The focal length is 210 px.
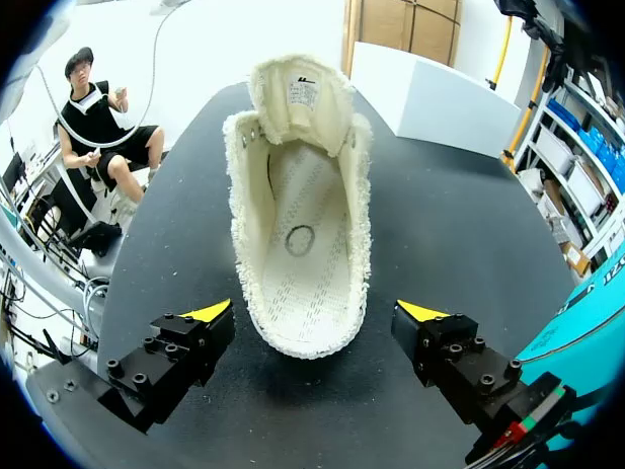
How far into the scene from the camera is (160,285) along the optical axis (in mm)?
150

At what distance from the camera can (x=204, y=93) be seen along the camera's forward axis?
3.789ft

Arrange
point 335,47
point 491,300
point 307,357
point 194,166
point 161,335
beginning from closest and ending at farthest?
point 161,335, point 307,357, point 491,300, point 194,166, point 335,47

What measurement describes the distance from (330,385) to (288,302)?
65mm

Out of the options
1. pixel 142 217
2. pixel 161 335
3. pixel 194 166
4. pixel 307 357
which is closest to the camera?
pixel 161 335

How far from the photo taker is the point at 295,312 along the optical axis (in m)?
0.128

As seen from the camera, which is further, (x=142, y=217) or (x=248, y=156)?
(x=142, y=217)

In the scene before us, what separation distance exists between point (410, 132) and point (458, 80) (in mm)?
133

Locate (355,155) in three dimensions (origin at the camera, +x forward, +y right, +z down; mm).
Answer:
(117, 25, -46)

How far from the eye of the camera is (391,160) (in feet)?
0.873

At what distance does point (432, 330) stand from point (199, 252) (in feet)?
0.597

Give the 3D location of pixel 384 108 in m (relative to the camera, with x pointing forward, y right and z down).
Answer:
(0.339, 0.136, -0.238)

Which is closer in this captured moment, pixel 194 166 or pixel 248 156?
pixel 248 156

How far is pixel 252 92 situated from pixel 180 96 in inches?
65.40

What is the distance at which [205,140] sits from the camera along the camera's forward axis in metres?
0.291

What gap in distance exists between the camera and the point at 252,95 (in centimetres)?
11.6

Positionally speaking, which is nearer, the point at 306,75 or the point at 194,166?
the point at 306,75

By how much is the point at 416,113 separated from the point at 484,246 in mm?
228

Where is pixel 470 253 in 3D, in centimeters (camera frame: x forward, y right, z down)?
(18.0, 16.6, 2.1)

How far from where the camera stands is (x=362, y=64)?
40.7 centimetres

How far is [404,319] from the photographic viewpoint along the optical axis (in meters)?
0.088

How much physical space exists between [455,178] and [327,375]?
0.298 meters

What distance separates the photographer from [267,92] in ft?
0.394
